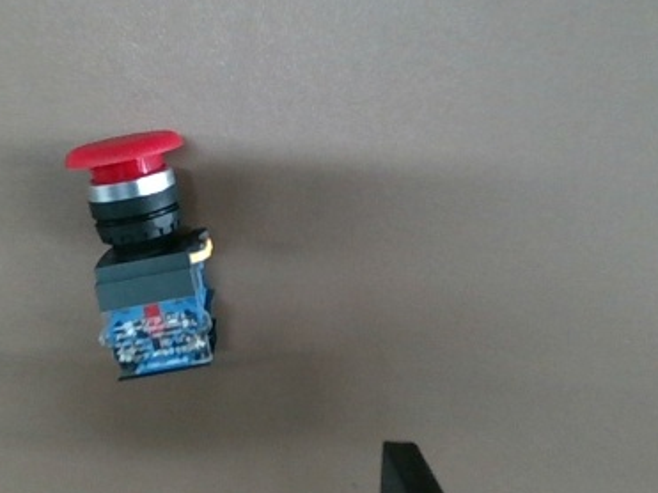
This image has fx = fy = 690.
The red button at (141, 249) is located 81 millimetres from the end effector's fingertips.
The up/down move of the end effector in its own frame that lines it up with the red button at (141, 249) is 39 millimetres up.
